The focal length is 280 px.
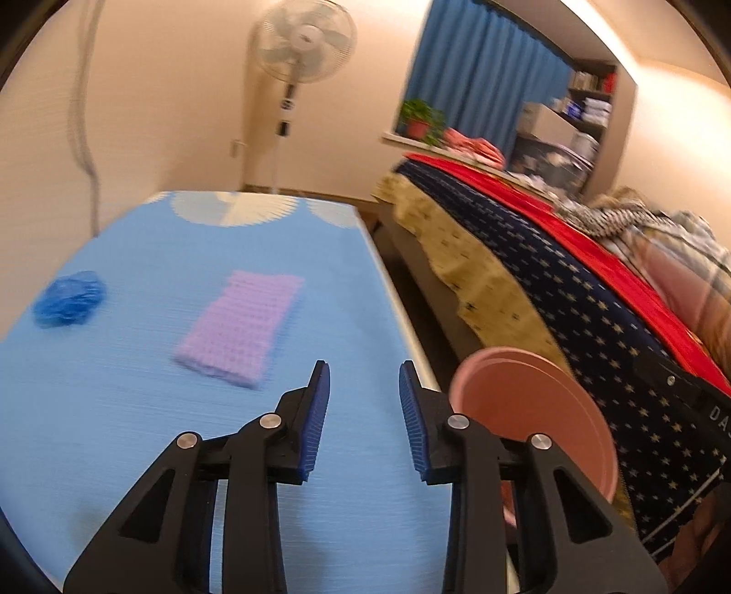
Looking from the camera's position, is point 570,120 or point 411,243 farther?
point 570,120

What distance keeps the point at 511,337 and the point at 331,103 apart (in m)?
1.40

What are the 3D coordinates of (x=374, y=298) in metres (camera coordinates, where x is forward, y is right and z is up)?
(0.321, 0.010, 0.001)

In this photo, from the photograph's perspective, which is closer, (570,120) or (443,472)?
(443,472)

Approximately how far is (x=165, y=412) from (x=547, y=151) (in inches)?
102.19

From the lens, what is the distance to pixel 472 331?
536mm

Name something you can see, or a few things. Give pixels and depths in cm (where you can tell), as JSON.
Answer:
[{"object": "crumpled blue bag", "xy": [68, 299]}, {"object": "standing fan", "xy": [301, 41]}, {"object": "blue table", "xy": [136, 411], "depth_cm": 14.5}, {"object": "purple foam net", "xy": [241, 331]}]

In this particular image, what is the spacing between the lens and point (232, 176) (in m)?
1.14

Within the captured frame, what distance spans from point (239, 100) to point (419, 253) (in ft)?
3.29

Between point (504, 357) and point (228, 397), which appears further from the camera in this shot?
point (504, 357)

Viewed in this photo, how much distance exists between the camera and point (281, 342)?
0.25 metres

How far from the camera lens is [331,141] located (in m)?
1.34

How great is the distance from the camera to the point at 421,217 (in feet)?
2.66

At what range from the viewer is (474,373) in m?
0.30

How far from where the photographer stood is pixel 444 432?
0.240 ft

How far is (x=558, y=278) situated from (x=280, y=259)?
40.6 centimetres

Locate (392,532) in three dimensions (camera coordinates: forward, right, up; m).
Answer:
(0.131, 0.017, -0.146)

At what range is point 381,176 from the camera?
1530 mm
